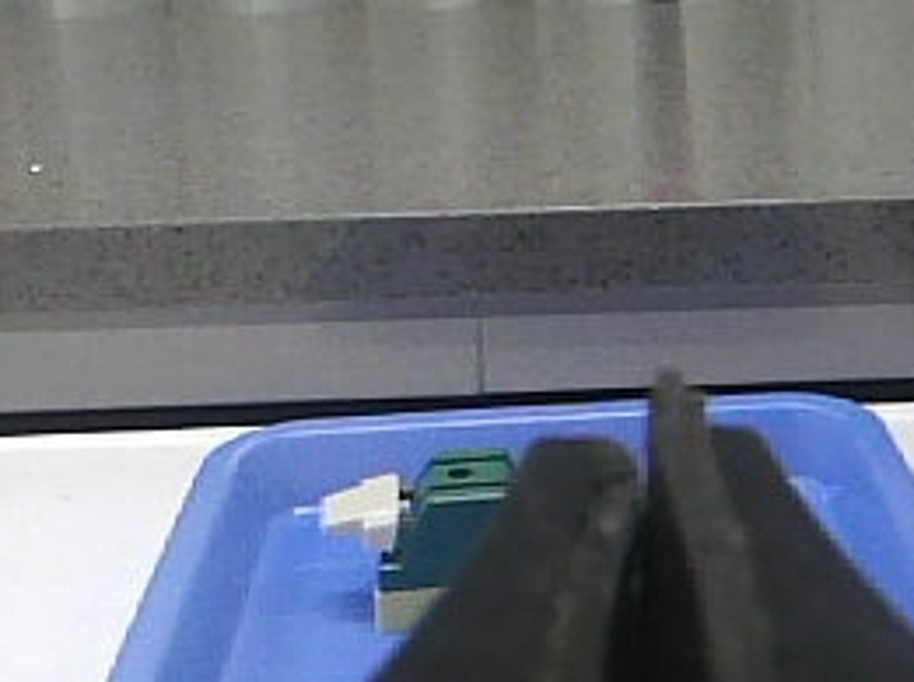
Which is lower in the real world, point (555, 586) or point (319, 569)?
point (319, 569)
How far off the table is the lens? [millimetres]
about 295 mm
